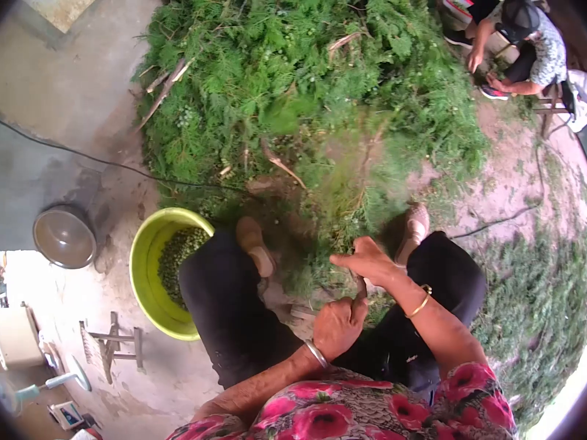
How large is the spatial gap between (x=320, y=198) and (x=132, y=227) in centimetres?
91.9

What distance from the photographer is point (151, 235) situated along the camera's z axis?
73.2cm

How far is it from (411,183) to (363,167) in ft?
1.223

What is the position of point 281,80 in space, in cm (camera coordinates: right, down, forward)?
(-3.7, -43.6, 60.9)

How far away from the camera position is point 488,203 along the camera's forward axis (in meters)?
0.678

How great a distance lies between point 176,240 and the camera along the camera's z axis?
0.825m

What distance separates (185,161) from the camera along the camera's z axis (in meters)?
0.796

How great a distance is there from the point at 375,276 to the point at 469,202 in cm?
69.7

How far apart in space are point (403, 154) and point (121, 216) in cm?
135.8

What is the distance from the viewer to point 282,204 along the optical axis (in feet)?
2.664

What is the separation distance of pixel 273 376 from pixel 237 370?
11.2 cm

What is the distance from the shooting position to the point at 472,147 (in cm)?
67.4

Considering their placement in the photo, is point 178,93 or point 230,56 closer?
point 230,56

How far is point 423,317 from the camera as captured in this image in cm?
28.7

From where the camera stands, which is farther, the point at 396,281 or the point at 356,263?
the point at 356,263

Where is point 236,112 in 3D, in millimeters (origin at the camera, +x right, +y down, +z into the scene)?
(-180, -338, 635)

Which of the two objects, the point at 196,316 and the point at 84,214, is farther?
the point at 84,214

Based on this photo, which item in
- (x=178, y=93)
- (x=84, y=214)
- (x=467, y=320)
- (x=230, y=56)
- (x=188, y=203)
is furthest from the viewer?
(x=84, y=214)

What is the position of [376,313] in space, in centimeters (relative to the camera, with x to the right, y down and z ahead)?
(29.2, 33.0, 70.9)

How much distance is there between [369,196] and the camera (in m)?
0.473

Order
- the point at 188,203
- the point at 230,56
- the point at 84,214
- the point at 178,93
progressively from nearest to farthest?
the point at 230,56, the point at 178,93, the point at 188,203, the point at 84,214

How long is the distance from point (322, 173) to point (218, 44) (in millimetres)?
578

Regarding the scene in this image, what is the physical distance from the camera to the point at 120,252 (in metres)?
0.929
